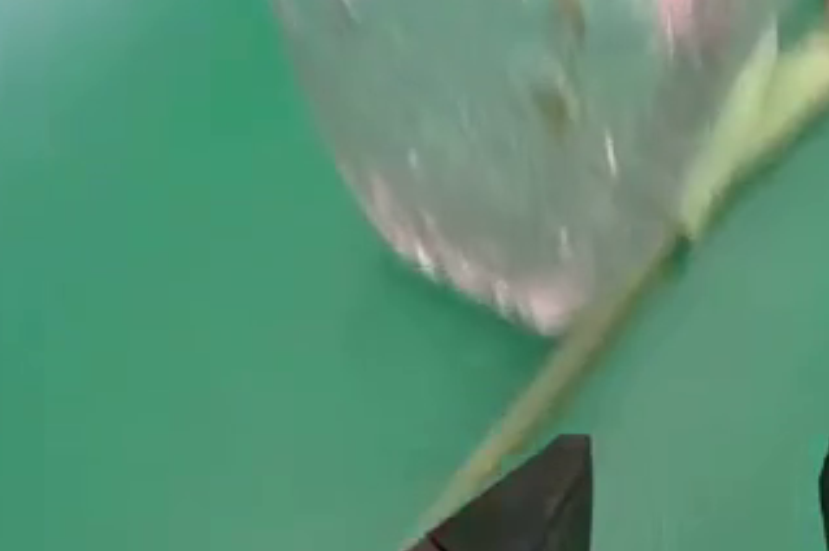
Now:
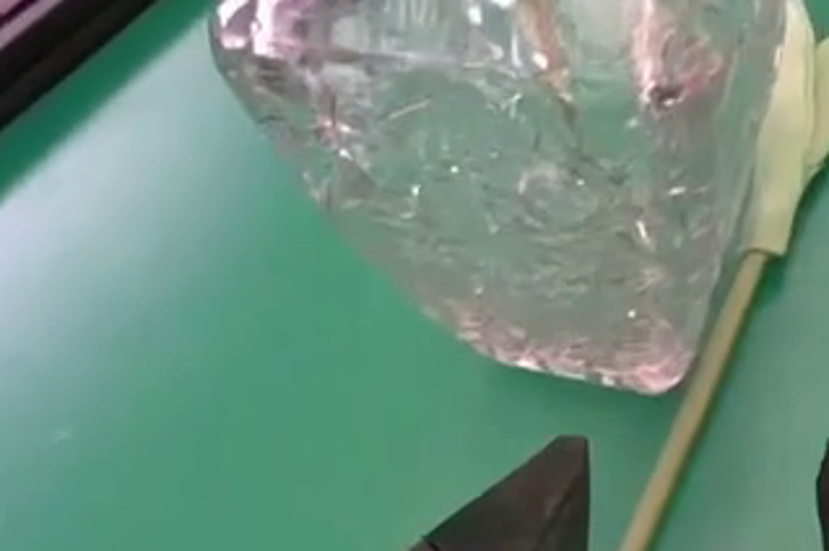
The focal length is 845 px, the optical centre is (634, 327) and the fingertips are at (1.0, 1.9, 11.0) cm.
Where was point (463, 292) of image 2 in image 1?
[393, 159]
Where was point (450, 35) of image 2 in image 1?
out of view
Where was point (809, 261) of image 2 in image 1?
[714, 253]
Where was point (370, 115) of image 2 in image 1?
out of view
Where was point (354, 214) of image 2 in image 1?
[320, 45]
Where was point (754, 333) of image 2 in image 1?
[650, 304]
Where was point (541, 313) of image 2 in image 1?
[466, 208]
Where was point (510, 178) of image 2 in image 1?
[500, 62]
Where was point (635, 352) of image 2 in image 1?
[544, 282]
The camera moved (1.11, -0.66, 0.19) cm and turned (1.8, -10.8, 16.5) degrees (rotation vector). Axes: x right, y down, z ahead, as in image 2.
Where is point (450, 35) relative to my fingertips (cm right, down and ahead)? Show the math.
In image 1: out of view, so can't triangulate
Estimated depth ≈ 9.1 cm
Right of the camera = (x − centre x) × depth ÷ focal length = (450 − 634) × 9.1 ÷ 845 = -2.0 cm
Down from the camera = (y − centre y) × depth ÷ focal length = (35 − 327) × 9.1 ÷ 845 = -3.1 cm
Offset = (right, down, depth) − fingertips = (-2.0, -3.1, 9.1) − (1.0, 1.9, 11.0) = (-3.0, -5.0, -1.9) cm
Would the fingertips close on that exact spot? no
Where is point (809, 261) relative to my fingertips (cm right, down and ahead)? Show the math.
In image 1: (714, 253)
Lens distortion: small
Without the rotation = (714, 253) rotated by (-1.8, 10.8, -16.5) degrees = (855, 234)
Disparity in x = 855 − 809 = 46 px
Pixels from centre = 855 − 634 = 221 px
Depth = (focal length × move right − pixels from centre × move ahead) ÷ disparity = (845 × 1.11 − 221 × 0.19) ÷ 46 = (937.95 − 41.99) ÷ 46 = 895.96 ÷ 46 = 19.5 cm
Right of the camera = (x − centre x) × depth ÷ focal length = (809 − 634) × 19.5 ÷ 845 = 4.0 cm
Down from the camera = (y − centre y) × depth ÷ focal length = (261 − 327) × 19.5 ÷ 845 = -1.5 cm
Offset = (right, down, depth) − fingertips = (4.0, -1.5, 19.5) − (1.0, 1.9, 11.0) = (3.0, -3.4, 8.5) cm
Would the fingertips close on that exact spot? no
